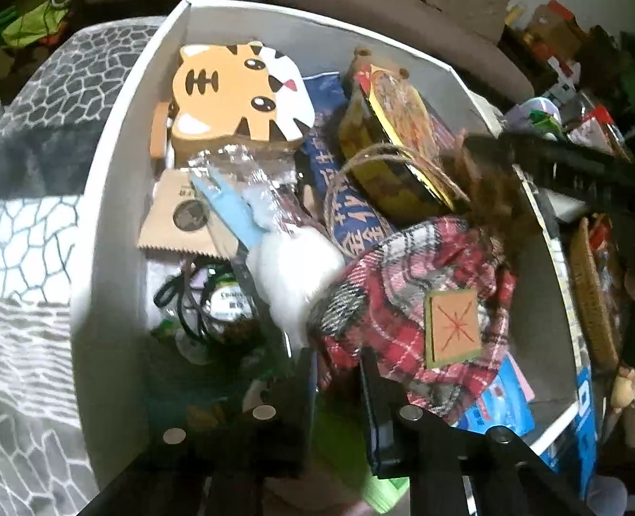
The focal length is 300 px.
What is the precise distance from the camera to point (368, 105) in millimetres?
175

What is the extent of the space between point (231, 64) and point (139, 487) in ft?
0.907

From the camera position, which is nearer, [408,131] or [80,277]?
[80,277]

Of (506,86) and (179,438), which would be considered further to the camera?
(506,86)

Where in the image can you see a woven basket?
(593,296)

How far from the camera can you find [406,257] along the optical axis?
0.145 metres

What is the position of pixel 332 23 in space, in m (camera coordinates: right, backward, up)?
(0.010, -0.226, 0.232)

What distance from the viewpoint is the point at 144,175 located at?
0.546ft

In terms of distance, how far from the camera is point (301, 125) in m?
0.209

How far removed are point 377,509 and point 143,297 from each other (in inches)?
6.85

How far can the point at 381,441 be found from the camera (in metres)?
0.066

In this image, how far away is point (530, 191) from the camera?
0.224 metres

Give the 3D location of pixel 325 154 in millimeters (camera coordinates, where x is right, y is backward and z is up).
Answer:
(5, -229, 83)

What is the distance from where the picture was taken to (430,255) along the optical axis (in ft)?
0.492

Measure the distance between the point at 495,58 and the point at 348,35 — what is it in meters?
1.216

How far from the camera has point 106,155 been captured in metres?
0.101

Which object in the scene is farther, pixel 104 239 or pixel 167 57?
pixel 167 57

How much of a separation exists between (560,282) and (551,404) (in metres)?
0.109
